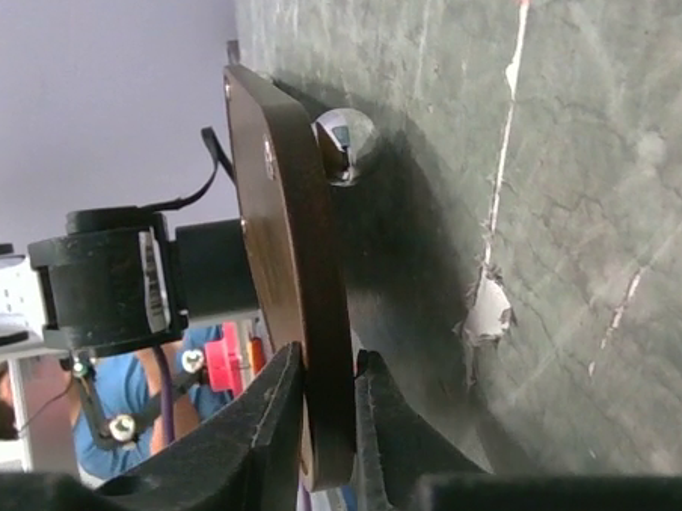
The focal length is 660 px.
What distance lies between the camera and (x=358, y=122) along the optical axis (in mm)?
167

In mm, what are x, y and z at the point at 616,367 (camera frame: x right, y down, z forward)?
(36, 15, 84)

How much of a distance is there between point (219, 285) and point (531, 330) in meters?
0.328

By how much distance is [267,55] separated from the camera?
0.394 meters

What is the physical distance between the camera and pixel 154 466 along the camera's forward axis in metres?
0.081

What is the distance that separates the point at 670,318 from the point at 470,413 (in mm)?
74

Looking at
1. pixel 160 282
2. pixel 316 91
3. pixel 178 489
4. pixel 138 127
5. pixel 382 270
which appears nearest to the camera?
pixel 178 489

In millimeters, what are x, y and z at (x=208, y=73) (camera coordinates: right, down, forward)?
(-132, -182, 664)

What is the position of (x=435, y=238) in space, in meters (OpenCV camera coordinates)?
(0.021, -0.004, 0.145)

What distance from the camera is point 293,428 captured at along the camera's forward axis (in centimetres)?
11.0

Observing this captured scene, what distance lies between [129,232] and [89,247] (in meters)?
0.024

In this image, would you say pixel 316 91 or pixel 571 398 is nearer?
pixel 571 398

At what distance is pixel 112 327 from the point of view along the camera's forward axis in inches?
15.08

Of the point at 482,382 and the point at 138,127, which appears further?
the point at 138,127

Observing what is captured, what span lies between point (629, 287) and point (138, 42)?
2.079ft

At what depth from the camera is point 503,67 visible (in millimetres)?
103

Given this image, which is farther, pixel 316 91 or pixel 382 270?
pixel 316 91

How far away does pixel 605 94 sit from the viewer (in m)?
0.078

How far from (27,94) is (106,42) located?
9.2 centimetres

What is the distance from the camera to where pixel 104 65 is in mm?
638

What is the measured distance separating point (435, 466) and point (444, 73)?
0.255 feet

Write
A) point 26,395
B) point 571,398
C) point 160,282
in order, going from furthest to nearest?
point 26,395 → point 160,282 → point 571,398

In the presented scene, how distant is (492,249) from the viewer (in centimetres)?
11.7
